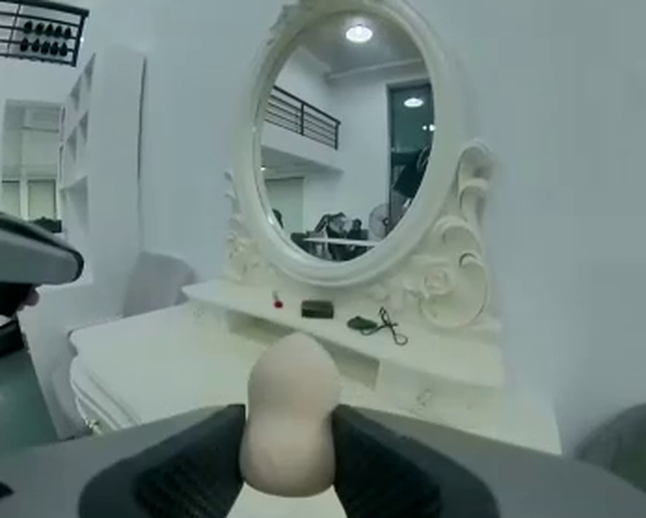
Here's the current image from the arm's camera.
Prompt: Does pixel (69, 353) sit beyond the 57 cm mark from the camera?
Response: Yes.

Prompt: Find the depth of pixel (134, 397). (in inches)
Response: 14.6 in.

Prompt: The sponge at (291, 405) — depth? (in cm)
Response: 9.8 cm.

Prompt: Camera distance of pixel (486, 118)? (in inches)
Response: 16.6 in.

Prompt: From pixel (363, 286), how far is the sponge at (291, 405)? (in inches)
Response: 18.7 in.

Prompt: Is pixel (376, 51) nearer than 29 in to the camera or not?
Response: Yes.

